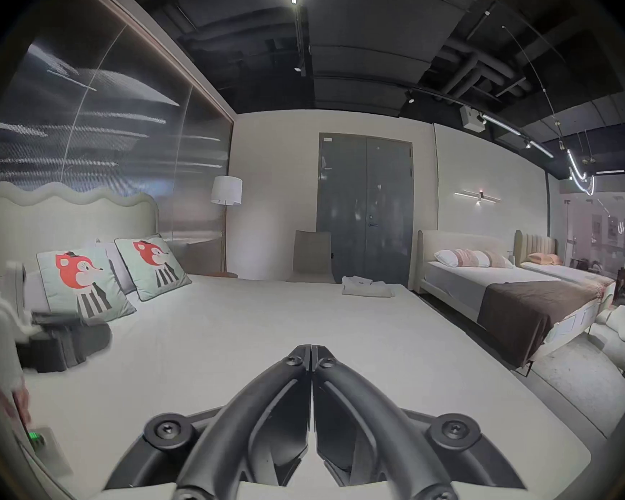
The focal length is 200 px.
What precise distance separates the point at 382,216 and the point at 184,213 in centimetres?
258.4

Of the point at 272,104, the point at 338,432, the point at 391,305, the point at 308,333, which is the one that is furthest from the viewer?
the point at 272,104

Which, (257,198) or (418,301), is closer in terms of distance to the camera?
(418,301)

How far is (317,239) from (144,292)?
1.589 meters

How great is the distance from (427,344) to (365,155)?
2.836 m

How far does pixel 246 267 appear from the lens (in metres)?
2.940

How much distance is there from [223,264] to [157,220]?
152.2 centimetres

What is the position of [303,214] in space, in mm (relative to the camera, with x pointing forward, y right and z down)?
(2886, -126, -503)

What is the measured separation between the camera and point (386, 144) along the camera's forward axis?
9.030 feet

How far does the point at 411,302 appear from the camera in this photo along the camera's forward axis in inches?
38.78

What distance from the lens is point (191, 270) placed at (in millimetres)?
2105

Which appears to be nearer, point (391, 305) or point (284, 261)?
point (391, 305)

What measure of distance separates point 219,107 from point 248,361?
314.8 cm

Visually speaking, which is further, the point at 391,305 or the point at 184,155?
the point at 184,155

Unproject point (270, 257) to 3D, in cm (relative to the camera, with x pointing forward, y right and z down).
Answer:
(292.8, -61.4, 10.2)

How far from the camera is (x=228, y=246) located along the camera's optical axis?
2915 mm

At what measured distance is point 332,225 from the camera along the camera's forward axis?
2.898m

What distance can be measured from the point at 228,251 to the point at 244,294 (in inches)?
81.71

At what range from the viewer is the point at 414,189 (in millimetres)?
2804

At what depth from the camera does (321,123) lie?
9.017 ft

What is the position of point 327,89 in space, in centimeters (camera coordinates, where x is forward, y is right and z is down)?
(225.0, 18.6, -219.5)

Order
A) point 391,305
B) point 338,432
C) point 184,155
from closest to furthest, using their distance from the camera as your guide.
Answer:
point 338,432 < point 391,305 < point 184,155

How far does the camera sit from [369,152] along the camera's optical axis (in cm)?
277.6
